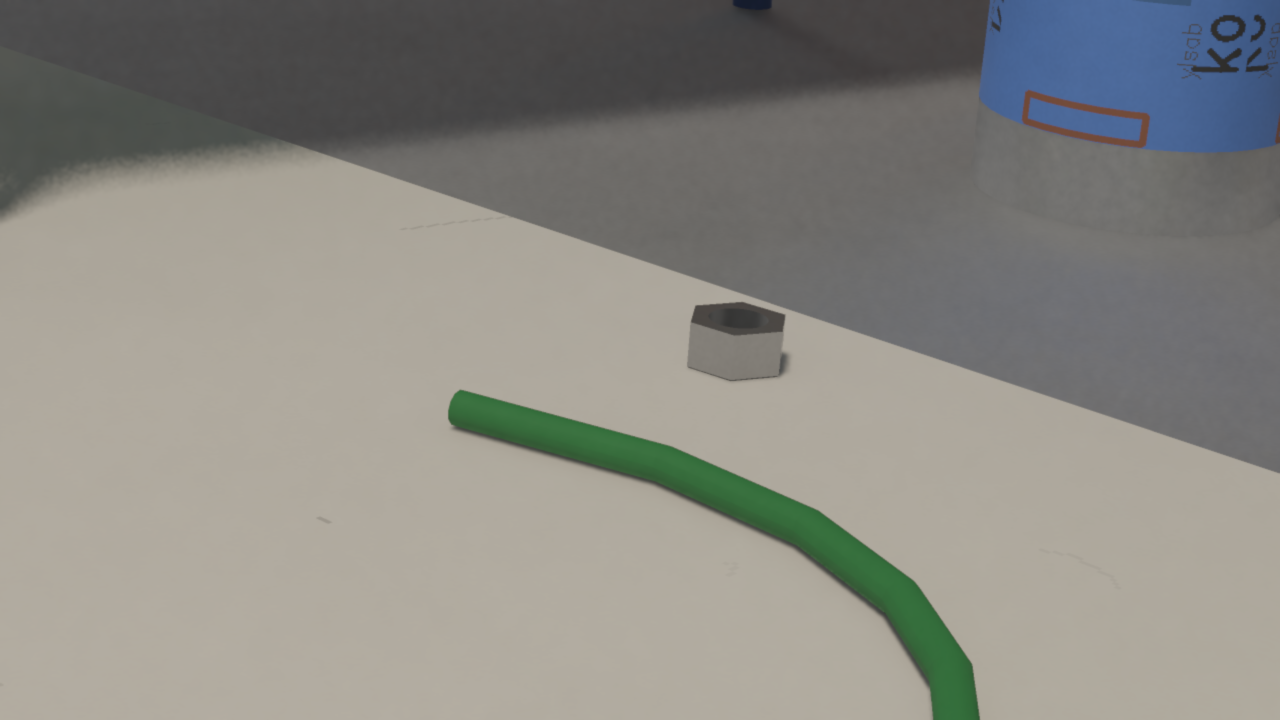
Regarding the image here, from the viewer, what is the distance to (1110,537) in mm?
295

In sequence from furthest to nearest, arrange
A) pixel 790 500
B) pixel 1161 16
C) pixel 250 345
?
pixel 1161 16, pixel 250 345, pixel 790 500

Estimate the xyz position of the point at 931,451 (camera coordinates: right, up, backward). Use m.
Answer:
(0.038, -0.012, -0.317)

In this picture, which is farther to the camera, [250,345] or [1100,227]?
[1100,227]

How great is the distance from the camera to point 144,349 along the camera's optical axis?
33.2cm

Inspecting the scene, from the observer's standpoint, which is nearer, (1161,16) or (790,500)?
(790,500)

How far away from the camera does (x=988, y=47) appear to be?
0.434 m

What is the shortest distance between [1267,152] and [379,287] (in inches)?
6.33

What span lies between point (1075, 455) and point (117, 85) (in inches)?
8.73

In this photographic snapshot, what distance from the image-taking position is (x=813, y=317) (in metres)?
0.366

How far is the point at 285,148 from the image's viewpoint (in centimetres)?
43.0

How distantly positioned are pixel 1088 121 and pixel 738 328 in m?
0.108

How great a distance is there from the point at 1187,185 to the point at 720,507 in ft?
0.517

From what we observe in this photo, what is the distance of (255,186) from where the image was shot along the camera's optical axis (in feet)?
1.335

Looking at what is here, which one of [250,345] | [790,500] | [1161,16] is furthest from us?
[1161,16]

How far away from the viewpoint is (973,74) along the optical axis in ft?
1.719

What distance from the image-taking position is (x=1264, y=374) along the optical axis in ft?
1.168

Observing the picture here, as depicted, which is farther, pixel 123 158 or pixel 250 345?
pixel 123 158

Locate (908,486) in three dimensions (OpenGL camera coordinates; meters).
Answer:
(0.034, -0.016, -0.305)

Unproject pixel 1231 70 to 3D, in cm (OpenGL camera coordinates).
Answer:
(10.0, 4.9, -41.1)

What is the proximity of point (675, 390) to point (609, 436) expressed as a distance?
31 millimetres

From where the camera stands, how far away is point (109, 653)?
0.818ft

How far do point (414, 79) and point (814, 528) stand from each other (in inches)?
8.97
